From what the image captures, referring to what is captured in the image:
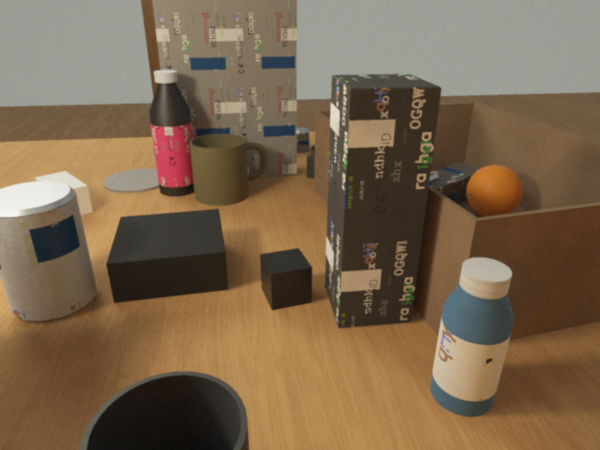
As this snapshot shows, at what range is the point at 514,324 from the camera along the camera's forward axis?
0.394 meters

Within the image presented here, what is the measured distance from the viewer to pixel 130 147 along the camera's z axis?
0.917 metres

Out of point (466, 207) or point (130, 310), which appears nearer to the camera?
point (130, 310)

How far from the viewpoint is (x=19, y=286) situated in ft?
1.308

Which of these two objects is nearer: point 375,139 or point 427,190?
point 375,139

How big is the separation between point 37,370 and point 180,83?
44.8 centimetres

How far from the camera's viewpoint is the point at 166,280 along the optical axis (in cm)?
44.8

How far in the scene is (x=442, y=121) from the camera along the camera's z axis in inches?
28.43

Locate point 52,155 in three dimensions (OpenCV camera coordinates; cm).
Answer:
(-45.8, -12.9, 86.6)

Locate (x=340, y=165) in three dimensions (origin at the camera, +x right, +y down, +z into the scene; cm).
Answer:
(3.2, -4.7, 36.8)

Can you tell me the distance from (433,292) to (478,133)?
40.8 cm

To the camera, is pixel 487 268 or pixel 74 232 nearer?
pixel 487 268

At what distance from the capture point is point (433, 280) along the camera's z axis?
402 millimetres

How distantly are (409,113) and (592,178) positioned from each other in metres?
0.324

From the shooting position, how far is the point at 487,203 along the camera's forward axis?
23.17 inches

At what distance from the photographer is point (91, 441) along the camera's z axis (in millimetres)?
219

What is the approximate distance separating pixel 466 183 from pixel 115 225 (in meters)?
0.475
